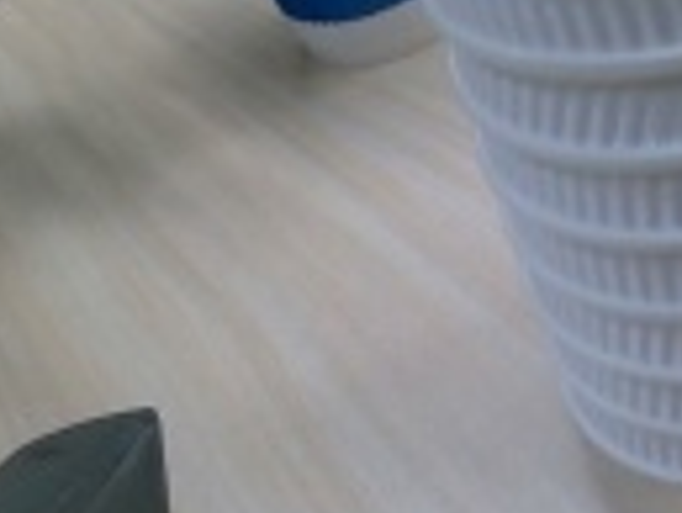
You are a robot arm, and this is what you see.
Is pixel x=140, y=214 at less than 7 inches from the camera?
No

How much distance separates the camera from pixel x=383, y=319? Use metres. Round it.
Roughly 0.27 metres from the viewpoint.

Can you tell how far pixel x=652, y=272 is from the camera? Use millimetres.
Roughly 169 millimetres.

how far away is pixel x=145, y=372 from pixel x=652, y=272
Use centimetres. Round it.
Straight line: 15 centimetres.

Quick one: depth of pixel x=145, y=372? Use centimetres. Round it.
Estimated at 29 centimetres.

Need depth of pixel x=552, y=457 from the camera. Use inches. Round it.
Somewhere near 9 inches.

